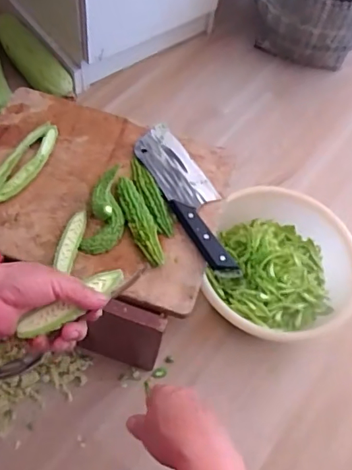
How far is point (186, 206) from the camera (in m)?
0.751
